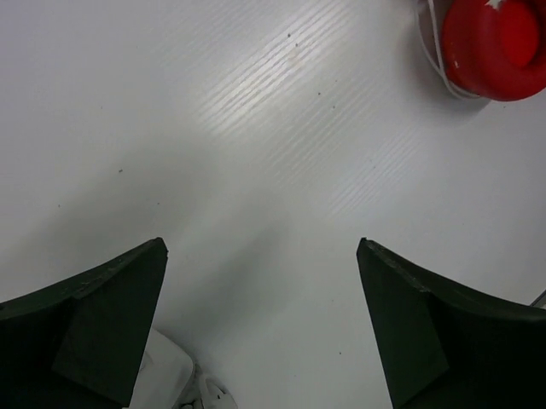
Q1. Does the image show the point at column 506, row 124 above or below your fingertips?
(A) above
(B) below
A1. A

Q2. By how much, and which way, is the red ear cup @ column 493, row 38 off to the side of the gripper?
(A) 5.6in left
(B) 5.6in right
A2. B

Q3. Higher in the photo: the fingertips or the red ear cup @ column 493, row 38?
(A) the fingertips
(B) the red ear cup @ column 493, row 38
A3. B

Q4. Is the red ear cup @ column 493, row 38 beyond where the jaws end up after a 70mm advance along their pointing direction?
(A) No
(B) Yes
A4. B

